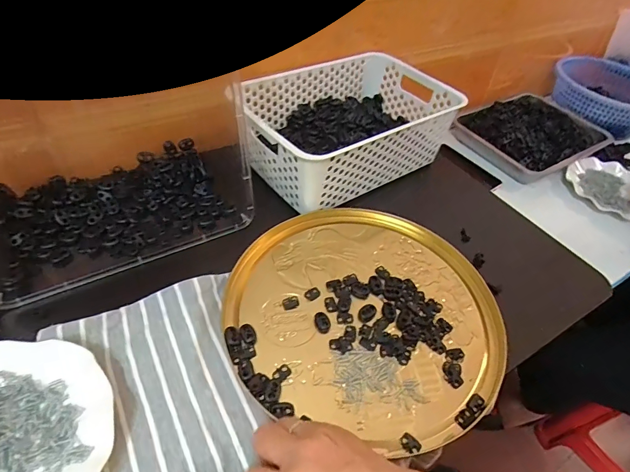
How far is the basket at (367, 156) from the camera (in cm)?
59.9
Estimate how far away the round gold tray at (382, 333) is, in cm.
43.8
